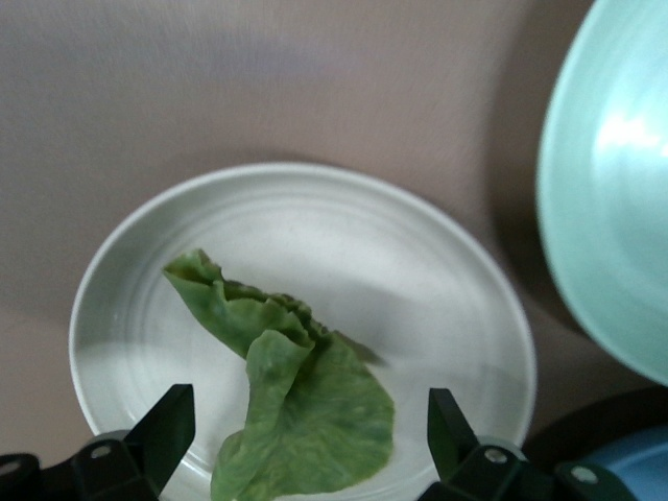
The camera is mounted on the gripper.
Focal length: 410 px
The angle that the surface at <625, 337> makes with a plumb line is 49 deg.
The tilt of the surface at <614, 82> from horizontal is 20 deg.
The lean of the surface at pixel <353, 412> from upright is 80 deg.
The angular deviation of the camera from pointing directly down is 19 deg.
